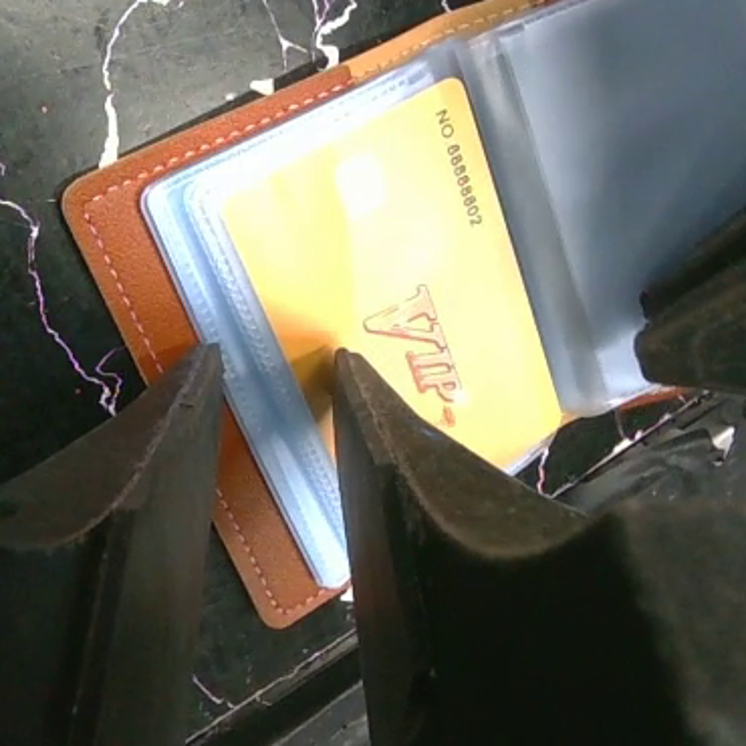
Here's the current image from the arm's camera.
[INFO] gripper tip distance to the orange credit card: 3.0 cm
